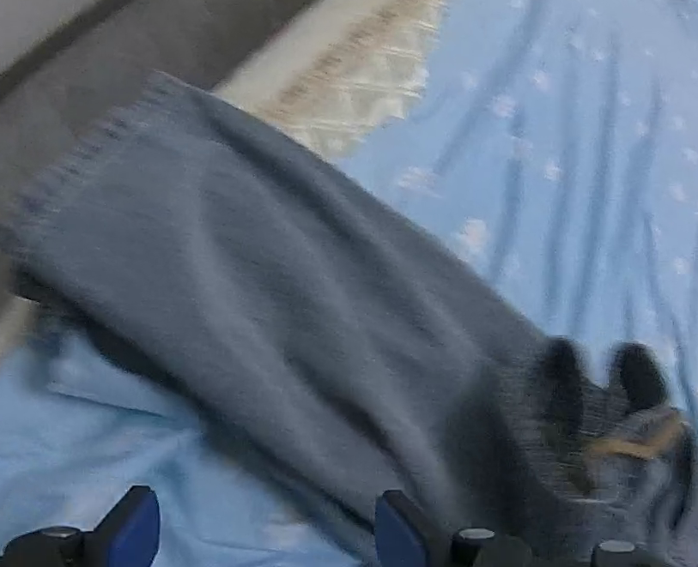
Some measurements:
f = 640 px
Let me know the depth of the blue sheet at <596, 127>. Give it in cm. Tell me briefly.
From the lens, the blue sheet at <596, 127> is about 65.5 centimetres away.
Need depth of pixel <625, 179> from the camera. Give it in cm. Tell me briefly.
From the lens, pixel <625, 179> is about 64.8 centimetres away.
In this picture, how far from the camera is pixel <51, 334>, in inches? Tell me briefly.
In this image, the depth of pixel <51, 334> is roughly 11.7 inches.
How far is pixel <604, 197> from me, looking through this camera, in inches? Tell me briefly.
Along the camera's viewing axis, pixel <604, 197> is 24.0 inches out.
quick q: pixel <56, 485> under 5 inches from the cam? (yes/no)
No.
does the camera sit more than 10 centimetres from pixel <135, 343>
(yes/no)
Yes.
